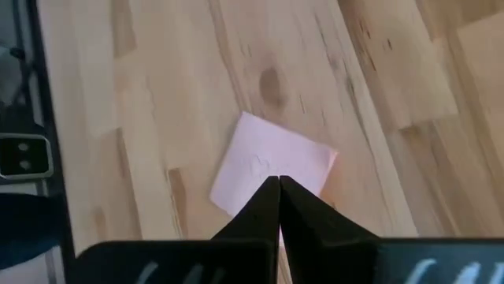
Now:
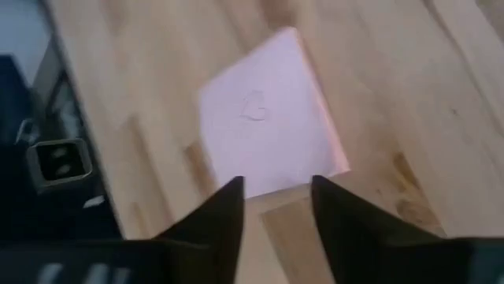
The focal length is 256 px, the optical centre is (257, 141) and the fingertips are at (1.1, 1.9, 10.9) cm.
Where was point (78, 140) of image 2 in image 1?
[44, 137]
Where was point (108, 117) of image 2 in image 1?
[86, 124]
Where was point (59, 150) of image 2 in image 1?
[23, 144]
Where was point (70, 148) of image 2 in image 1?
[33, 144]
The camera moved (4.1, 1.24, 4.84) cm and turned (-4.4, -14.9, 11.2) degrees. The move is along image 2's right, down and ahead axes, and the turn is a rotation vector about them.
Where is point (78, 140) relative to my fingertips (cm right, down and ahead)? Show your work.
In image 1: (44, 137)
Lens distortion: small
Corrected for the turn = (44, 137) rotated by (4.4, 14.9, -11.2) degrees = (139, 149)
Shift in x = 139 - 78 = 61 px
Pixels from centre = 139 - 257 = -118 px
Depth = (focal length · move right - pixels from centre · move ahead) / shift = (256 · 4.1 - (-118) · 4.84) / 61 = (1049.6 - (-571.12)) / 61 = 1620.72 / 61 = 26.6 cm
Right of the camera ≈ -18.9 cm
Down from the camera ≈ -0.2 cm
Offset = (right, down, depth) - fingertips = (-18.9, -0.2, 26.6) - (1.1, 1.9, 10.9) = (-20.0, -2.1, 15.7) cm
Between the fingers? no
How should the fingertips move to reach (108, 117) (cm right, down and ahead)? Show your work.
In image 1: (86, 124)
Lens distortion: small
Corrected for the turn = (86, 124) rotated by (4.4, 14.9, -11.2) degrees = (167, 131)
Shift in x = 167 - 108 = 59 px
Pixels from centre = 167 - 257 = -90 px
Depth = (focal length · move right - pixels from centre · move ahead) / shift = (256 · 4.1 - (-90) · 4.84) / 59 = (1049.6 - (-435.6)) / 59 = 1485.2 / 59 = 25.2 cm
Right of the camera ≈ -14.8 cm
Down from the camera ≈ -2.4 cm
Offset = (right, down, depth) - fingertips = (-14.8, -2.4, 25.2) - (1.1, 1.9, 10.9) = (-15.9, -4.3, 14.3) cm
Between the fingers? no
